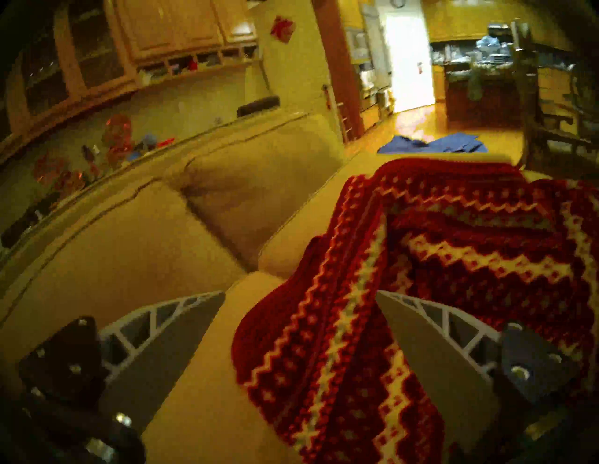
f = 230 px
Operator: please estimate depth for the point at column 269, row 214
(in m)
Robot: 0.583 m
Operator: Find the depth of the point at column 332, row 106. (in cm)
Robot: 249.0 cm
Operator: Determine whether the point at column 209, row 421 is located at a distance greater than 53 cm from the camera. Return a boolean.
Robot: false
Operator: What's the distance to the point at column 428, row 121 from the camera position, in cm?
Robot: 344.5 cm
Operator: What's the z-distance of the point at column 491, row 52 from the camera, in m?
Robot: 2.306 m
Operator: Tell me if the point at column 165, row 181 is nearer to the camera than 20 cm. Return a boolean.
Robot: false
